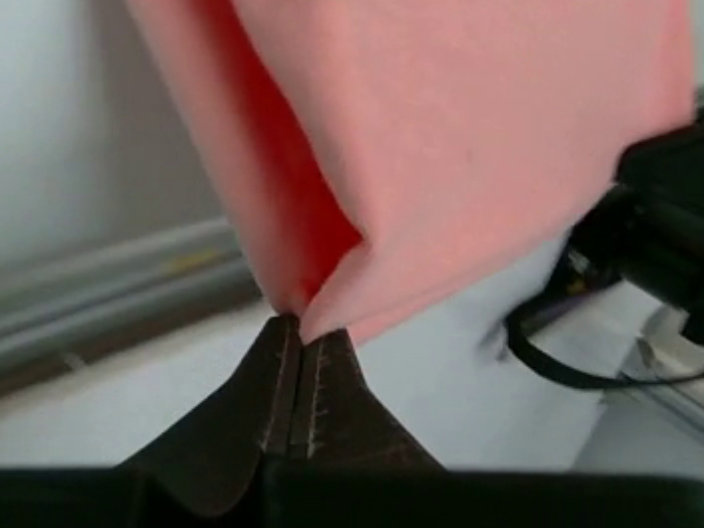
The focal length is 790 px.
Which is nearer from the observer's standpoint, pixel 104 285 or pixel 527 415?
pixel 104 285

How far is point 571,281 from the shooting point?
1.509ft

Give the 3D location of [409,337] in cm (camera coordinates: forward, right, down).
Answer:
(35.1, 2.6, 3.3)

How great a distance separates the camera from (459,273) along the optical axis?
223 millimetres

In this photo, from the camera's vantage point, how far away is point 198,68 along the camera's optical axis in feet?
0.51

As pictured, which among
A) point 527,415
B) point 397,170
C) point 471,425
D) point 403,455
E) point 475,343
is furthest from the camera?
point 527,415

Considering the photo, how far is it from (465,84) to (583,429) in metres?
0.69

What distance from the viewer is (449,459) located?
50.4 cm

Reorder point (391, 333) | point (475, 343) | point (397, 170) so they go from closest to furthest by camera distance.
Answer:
point (397, 170) → point (391, 333) → point (475, 343)

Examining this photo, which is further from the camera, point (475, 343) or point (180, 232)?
point (475, 343)

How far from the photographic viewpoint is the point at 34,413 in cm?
19.6

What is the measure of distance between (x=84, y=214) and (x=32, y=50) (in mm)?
43

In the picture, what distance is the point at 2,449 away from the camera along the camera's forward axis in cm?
19.3

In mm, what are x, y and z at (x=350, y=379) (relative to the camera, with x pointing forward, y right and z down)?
(110, 0, 16)

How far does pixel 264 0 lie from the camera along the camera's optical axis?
0.15m

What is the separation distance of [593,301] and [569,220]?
0.27 meters

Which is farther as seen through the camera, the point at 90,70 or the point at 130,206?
the point at 130,206

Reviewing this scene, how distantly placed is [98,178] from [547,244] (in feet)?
0.98

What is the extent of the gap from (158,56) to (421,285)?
0.291 feet

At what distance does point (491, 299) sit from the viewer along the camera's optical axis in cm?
40.2

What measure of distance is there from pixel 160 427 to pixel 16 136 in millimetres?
114

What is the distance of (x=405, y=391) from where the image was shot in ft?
1.26

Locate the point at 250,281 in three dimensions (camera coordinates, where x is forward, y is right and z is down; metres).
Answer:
(0.243, -0.032, 0.006)
